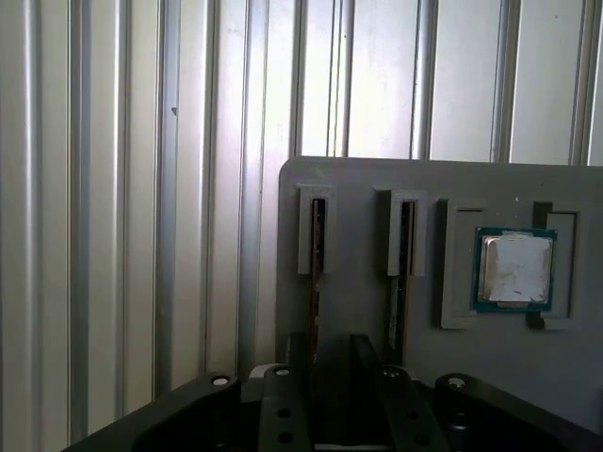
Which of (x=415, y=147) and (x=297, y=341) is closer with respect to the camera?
(x=297, y=341)

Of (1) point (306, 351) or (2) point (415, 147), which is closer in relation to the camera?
(1) point (306, 351)

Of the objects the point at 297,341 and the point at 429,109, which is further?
the point at 429,109

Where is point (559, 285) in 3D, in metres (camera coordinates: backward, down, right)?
(-0.163, 0.024, 0.114)

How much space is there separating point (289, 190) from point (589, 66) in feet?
0.503

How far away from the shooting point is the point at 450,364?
0.564 feet

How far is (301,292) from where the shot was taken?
16.4cm

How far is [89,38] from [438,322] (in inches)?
8.05

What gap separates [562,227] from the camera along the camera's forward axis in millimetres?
162

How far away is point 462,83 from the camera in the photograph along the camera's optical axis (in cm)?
17.2

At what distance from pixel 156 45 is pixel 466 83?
0.472 ft

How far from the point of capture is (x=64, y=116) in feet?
0.553

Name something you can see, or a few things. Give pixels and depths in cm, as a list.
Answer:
- ram (316, 254): 14.8 cm
- grey holder plate (367, 188): 16.3 cm
- square silver processor chip (513, 269): 16.0 cm
- ribbed metal table (112, 188): 17.2 cm

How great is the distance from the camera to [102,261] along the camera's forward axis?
6.84 inches

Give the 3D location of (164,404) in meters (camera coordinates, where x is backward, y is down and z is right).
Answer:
(-0.092, 0.043, -0.034)

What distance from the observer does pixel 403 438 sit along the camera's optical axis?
0.257 feet

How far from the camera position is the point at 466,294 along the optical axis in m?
0.162

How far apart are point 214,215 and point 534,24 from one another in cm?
17.4
